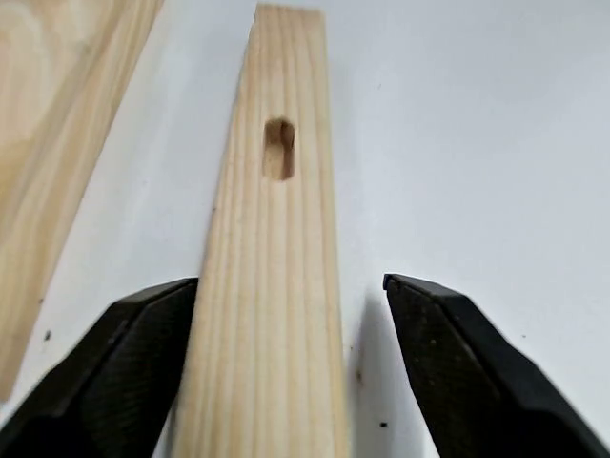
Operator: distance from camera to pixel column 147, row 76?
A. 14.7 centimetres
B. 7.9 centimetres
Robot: A
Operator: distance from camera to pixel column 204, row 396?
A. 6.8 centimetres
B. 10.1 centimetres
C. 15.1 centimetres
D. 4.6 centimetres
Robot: A
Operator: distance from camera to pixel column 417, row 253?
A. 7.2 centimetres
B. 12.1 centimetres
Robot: B
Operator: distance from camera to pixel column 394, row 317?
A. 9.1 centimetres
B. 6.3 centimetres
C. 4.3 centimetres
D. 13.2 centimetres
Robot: A
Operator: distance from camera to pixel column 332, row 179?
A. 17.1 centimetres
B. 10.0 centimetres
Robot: B
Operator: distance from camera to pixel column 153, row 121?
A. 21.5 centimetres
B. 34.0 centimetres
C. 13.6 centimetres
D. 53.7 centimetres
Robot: C
